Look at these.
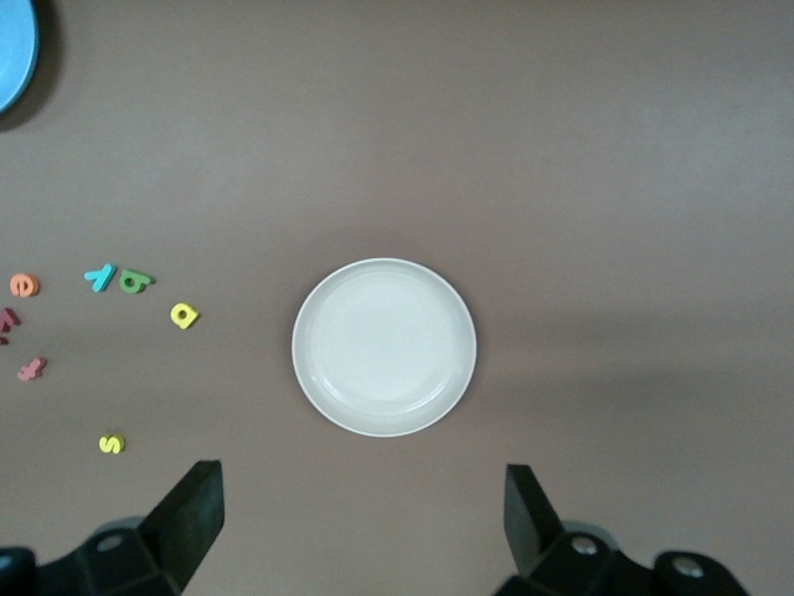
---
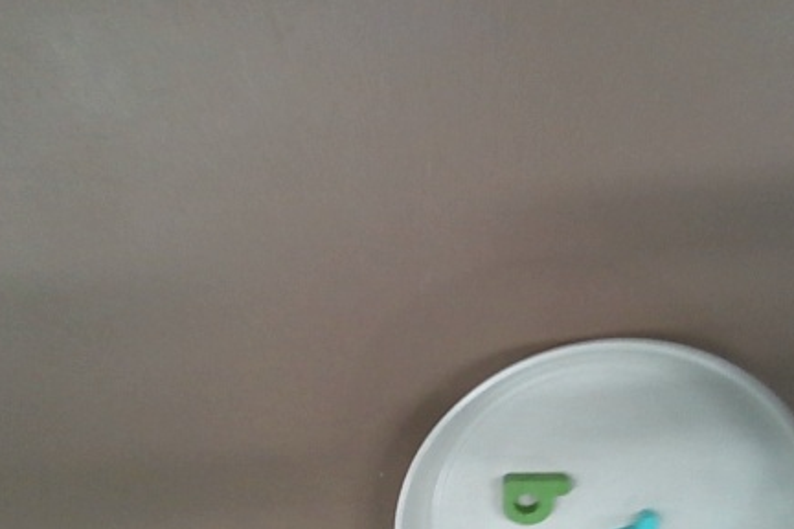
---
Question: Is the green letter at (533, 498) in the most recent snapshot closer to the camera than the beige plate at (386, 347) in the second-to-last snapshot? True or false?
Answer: True.

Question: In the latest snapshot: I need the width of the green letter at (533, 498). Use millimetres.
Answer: 26 millimeters.

